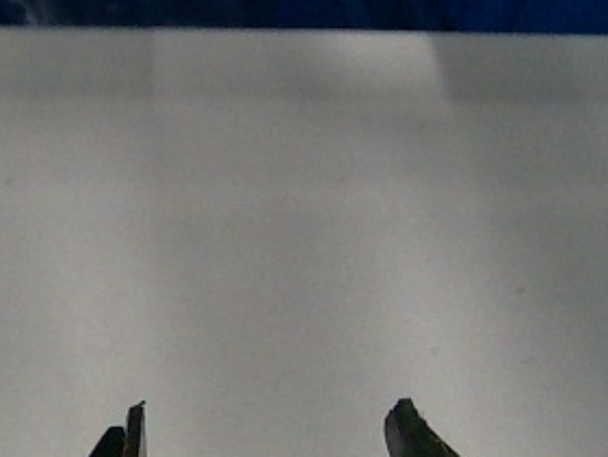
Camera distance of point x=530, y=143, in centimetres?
32.7
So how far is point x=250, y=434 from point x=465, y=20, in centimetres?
54.3
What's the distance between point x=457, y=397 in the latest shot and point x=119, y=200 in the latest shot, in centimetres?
12.0
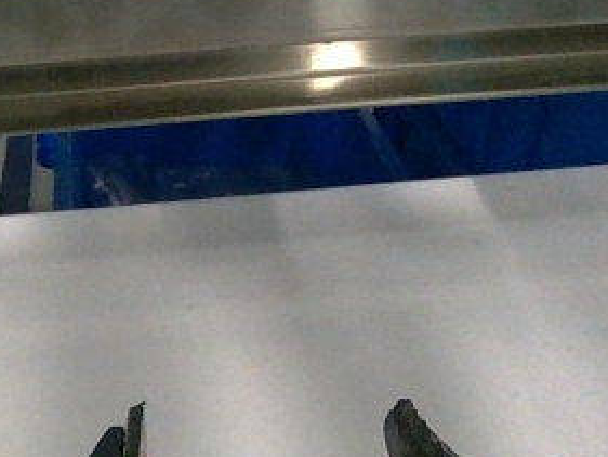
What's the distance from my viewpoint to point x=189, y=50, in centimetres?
33.8
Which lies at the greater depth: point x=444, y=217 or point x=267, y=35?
point x=444, y=217
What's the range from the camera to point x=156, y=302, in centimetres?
39.2
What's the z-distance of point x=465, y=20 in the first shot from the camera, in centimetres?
71.7
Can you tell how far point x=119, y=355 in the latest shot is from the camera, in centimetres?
36.7
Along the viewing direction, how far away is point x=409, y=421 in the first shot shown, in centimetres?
9.7
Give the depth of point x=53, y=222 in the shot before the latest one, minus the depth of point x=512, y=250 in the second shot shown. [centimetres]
-16.7
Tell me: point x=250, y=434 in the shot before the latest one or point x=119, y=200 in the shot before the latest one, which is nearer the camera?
point x=250, y=434 in the shot before the latest one
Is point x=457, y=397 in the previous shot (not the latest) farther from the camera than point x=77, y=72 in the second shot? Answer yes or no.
No
